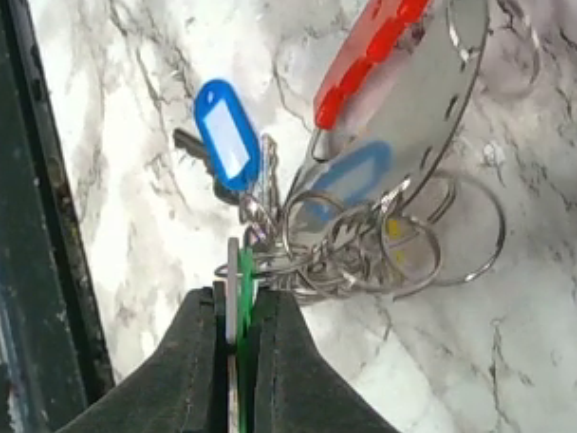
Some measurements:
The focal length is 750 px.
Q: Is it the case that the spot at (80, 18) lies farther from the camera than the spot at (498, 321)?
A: yes
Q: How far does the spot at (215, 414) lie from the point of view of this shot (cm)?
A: 8.4 centimeters
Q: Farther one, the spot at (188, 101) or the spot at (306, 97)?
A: the spot at (188, 101)
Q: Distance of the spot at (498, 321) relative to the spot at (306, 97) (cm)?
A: 10.4 centimeters
